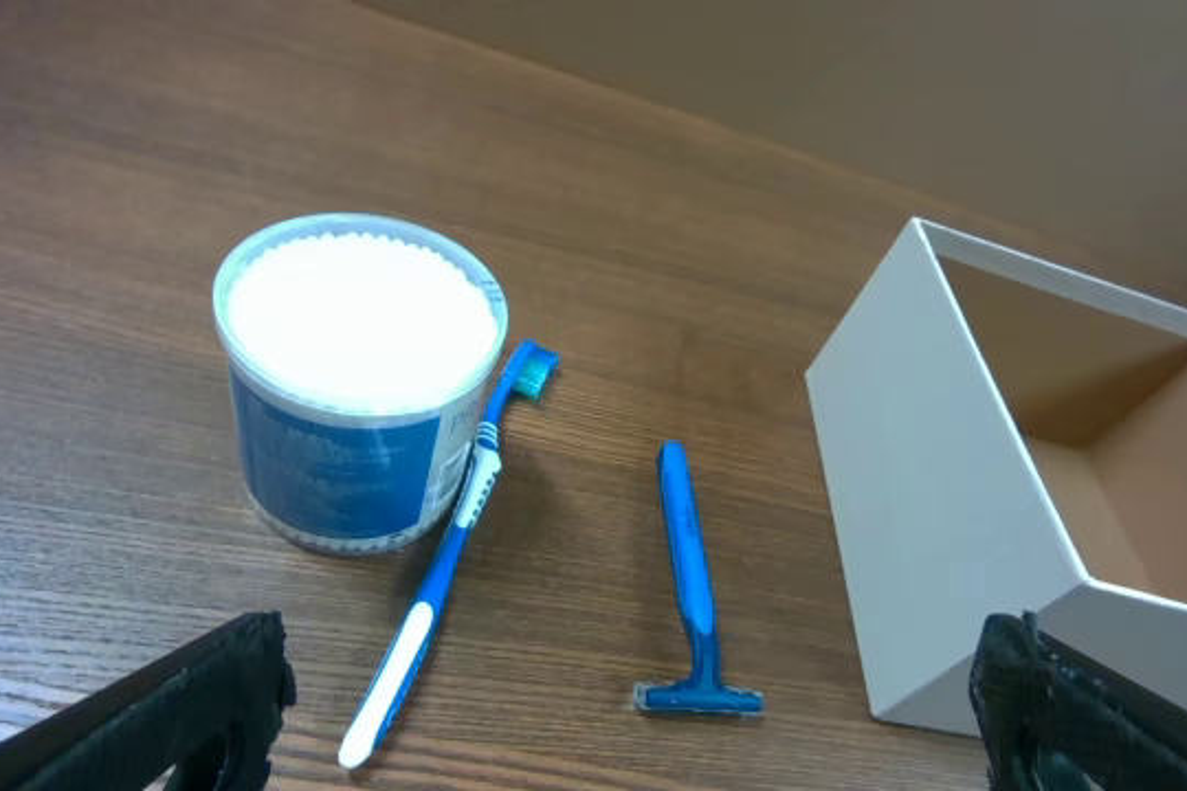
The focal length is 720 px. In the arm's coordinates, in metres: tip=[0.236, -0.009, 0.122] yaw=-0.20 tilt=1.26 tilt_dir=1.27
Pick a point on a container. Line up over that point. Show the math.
Container: at (352, 473)
Spot straight below the gripper: below the picture
Error right in the picture ~ -0.056 m
Error up in the picture ~ 0.083 m
Picture right, in the arm's axes = (cos(yaw), sin(yaw)) = (cos(-0.20), sin(-0.20)) = (0.980, -0.199)
Picture up, in the arm's axes = (-sin(yaw), cos(yaw)) = (0.199, 0.980)
Move = error right * picture right + error up * picture up = -0.056 * (0.980, -0.199) + 0.083 * (0.199, 0.980) = (-0.038, 0.092) m
Goal = tip + move = (0.236, -0.009) + (-0.038, 0.092) = (0.198, 0.083) m
Distance to move = sqrt((-0.038)**2 + 0.092**2) = 0.100 m
Lined up to begin with (within 0.02 m)? 0.100 >= 0.02, so no
